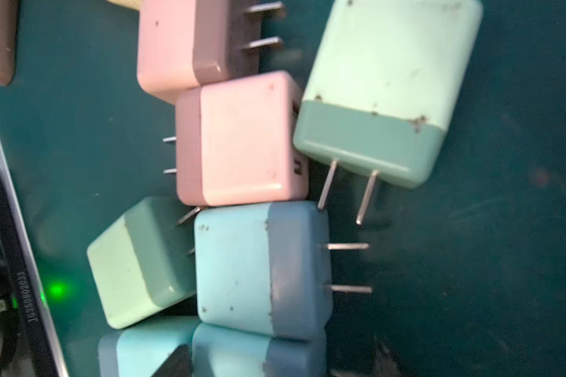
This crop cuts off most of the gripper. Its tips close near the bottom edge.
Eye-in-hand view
From the end effector fingertips to the light teal plug @ (x=382, y=91) it is 8.9 centimetres.
